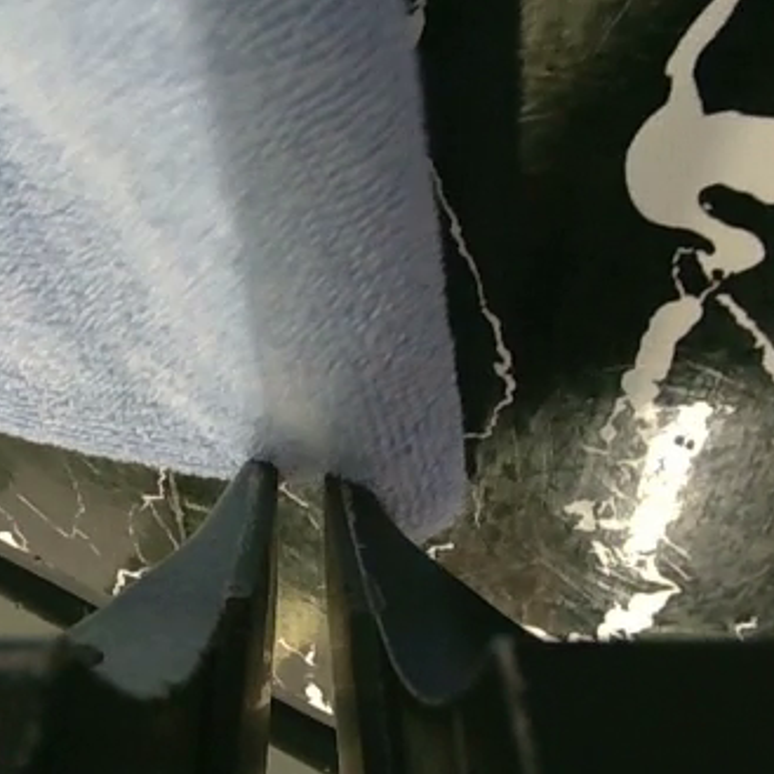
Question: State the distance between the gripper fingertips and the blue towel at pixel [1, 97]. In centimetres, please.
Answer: Measured at the fingertips, my distance to the blue towel is 7.2 cm.

